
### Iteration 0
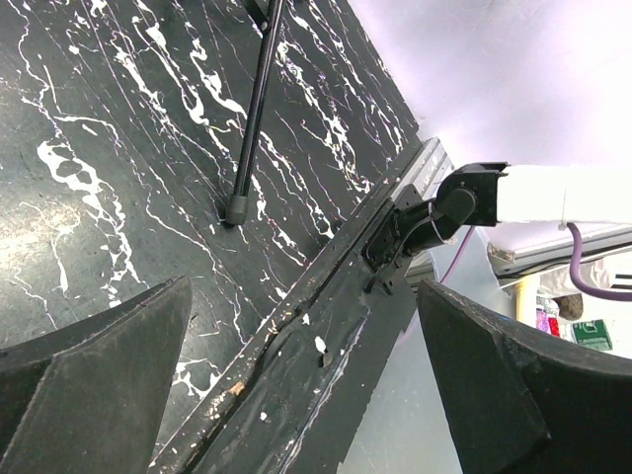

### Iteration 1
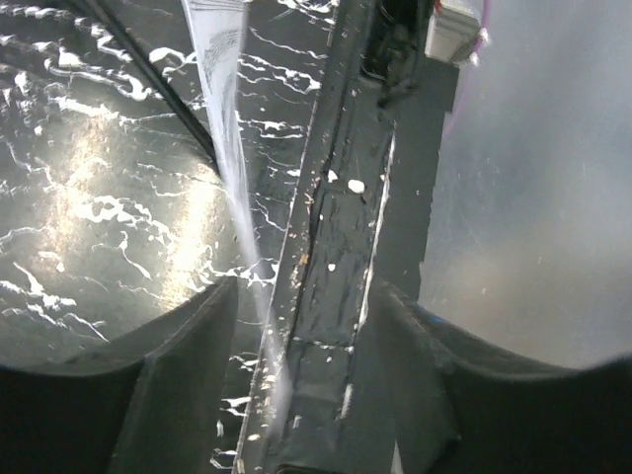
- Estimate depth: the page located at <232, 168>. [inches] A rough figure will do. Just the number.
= 15
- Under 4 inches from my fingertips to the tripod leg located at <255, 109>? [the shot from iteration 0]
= No
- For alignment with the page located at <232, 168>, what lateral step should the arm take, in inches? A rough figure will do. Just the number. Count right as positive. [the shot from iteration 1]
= -3
